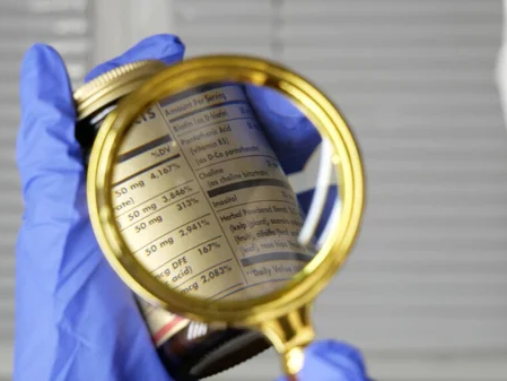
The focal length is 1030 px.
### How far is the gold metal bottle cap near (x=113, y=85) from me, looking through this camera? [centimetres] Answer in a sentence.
Measured from the camera, the gold metal bottle cap near (x=113, y=85) is 37 cm away.

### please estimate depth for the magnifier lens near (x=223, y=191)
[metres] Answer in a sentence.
The magnifier lens near (x=223, y=191) lies at roughly 0.37 m from the camera.

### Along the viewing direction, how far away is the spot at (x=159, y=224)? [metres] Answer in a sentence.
The distance between the lens and the spot at (x=159, y=224) is 0.36 m.

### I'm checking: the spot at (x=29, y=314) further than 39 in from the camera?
no

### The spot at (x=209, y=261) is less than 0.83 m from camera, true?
yes

